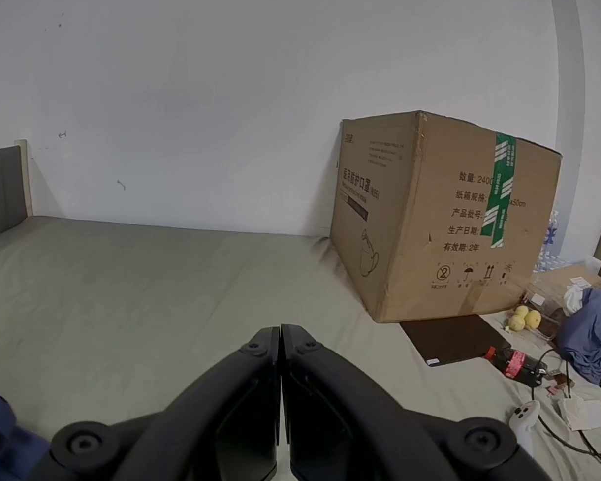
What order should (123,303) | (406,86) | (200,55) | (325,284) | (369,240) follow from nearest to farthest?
(123,303) < (369,240) < (325,284) < (200,55) < (406,86)

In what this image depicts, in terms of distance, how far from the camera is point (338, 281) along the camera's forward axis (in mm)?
849

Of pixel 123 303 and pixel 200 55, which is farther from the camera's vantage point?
pixel 200 55

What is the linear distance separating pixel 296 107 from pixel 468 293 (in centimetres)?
89.1

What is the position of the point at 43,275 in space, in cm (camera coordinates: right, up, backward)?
(-75.1, -13.1, -59.0)

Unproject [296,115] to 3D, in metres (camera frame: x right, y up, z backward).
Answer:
(-0.014, 0.491, -1.029)

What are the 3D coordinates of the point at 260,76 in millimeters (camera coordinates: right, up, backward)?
(-153, 634, -953)

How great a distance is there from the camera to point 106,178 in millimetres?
1017

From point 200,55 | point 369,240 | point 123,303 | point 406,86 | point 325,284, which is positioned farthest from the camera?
point 406,86

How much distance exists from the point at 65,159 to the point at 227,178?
0.811 meters

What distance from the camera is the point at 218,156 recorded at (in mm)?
1054

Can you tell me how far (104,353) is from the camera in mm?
433

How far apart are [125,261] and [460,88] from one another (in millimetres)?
1543

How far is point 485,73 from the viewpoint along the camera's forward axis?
1.012 meters

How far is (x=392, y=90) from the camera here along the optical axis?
1023 millimetres

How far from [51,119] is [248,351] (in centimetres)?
149.5

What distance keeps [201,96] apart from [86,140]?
57.8 centimetres

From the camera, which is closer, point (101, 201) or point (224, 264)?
point (224, 264)

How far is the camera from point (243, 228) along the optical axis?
1.177 m

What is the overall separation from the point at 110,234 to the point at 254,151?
26.57 inches

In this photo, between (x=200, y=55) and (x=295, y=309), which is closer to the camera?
(x=295, y=309)

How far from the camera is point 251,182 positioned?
43.65 inches

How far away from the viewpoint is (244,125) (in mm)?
1020
